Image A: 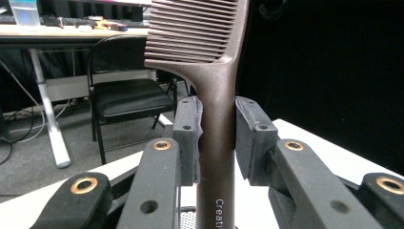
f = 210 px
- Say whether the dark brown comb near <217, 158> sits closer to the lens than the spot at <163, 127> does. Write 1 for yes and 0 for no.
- 1
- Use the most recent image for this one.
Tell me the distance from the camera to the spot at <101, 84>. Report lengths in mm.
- approximately 1198 mm
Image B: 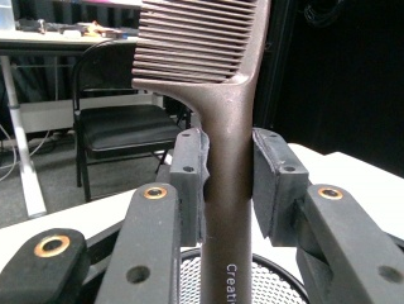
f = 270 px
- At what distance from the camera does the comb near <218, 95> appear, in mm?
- approximately 103 mm
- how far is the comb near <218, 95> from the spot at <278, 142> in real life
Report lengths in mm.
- approximately 28 mm
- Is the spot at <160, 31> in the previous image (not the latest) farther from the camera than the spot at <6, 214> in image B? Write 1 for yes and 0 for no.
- 0
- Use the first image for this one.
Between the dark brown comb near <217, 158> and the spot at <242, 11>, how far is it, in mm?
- approximately 78 mm
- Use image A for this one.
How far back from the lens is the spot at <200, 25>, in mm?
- approximately 108 mm
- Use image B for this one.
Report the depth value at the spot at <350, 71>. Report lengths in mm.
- approximately 1087 mm
